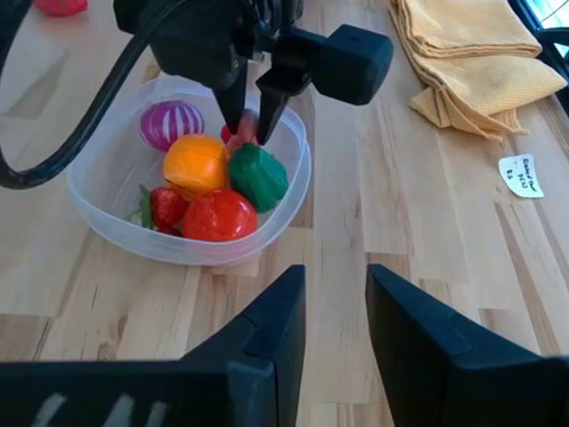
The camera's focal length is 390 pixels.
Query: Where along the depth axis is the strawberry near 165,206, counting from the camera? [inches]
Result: It's 11.8 inches away.
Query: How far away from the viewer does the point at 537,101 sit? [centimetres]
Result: Somewhere near 46.9 centimetres.
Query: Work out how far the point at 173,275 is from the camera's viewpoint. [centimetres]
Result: Close to 29.4 centimetres.
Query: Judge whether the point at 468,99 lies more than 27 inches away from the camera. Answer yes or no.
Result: no
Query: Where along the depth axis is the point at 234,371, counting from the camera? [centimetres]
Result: Close to 3.7 centimetres.
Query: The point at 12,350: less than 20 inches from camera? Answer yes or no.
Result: yes
